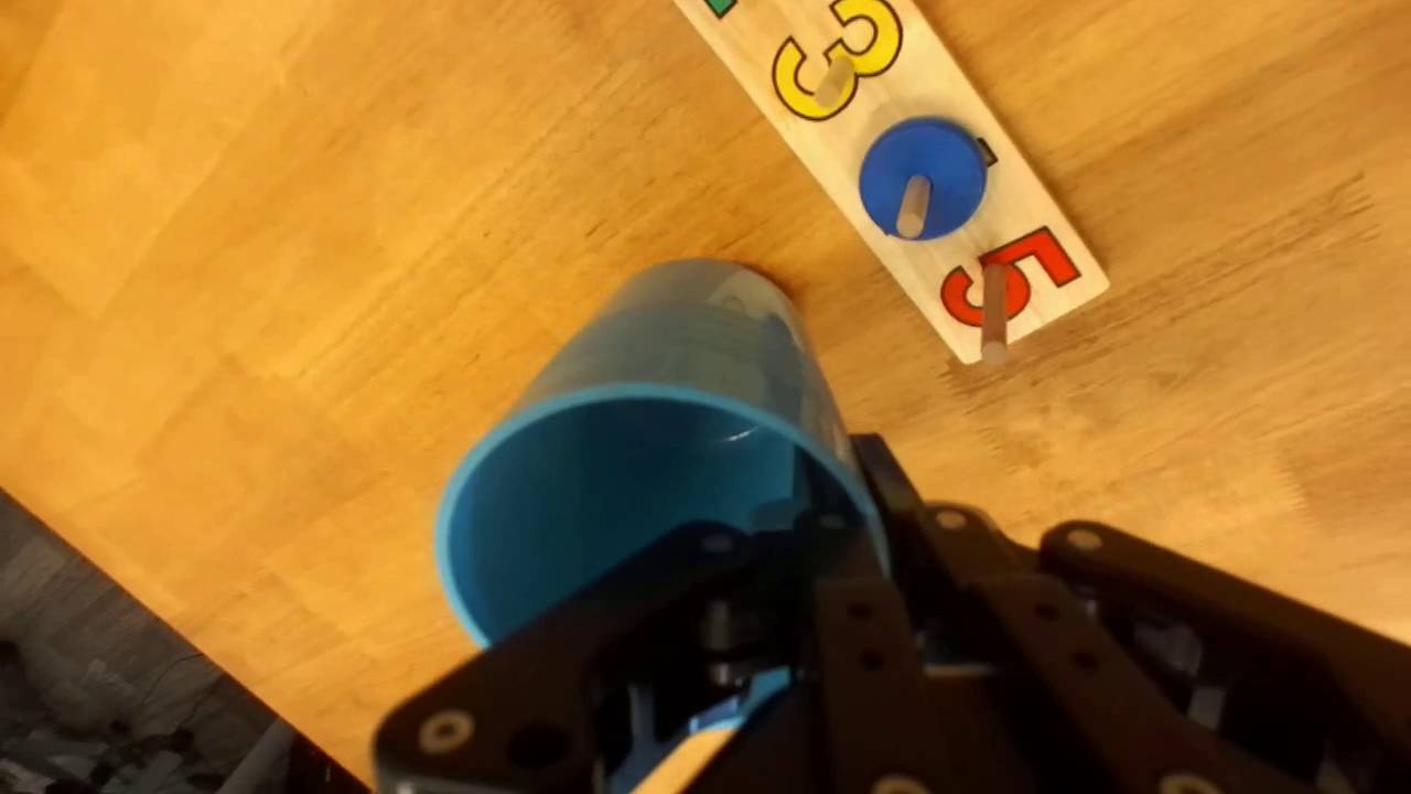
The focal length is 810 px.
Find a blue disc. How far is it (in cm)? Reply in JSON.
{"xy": [925, 176], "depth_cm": 24.4}
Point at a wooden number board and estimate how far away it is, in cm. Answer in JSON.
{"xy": [1014, 206], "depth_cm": 25.3}
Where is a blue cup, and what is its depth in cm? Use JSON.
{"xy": [684, 347], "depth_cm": 14.0}
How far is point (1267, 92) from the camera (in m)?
0.226
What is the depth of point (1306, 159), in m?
0.232
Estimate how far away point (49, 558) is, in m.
2.353
